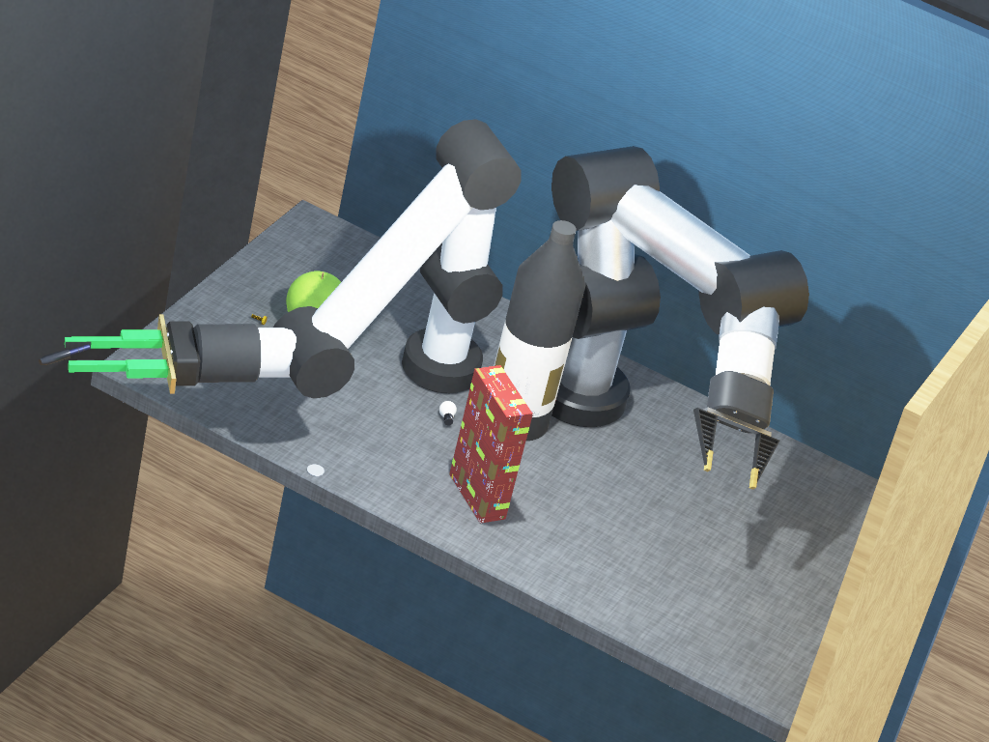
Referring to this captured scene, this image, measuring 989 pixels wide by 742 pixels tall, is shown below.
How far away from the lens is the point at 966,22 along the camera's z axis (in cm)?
377.1

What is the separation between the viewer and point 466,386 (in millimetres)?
3934

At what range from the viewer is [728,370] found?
3.723 metres

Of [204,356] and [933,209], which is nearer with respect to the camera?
[204,356]

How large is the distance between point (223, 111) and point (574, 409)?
56.82 inches

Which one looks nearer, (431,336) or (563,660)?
(431,336)

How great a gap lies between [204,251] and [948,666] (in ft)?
4.897

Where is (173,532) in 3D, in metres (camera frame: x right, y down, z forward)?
(-0.526, 0.265, 4.909)

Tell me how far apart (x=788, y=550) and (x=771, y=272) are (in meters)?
0.355

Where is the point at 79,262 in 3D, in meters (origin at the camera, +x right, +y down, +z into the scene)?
(-0.570, -0.149, 4.123)

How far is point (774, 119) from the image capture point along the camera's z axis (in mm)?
3958

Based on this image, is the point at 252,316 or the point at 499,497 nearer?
the point at 499,497

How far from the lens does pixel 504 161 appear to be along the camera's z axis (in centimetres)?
371.6

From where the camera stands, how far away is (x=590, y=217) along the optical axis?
378.4 centimetres

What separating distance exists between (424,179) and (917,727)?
4.291 ft

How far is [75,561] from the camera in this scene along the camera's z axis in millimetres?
4584

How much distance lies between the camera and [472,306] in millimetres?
3854
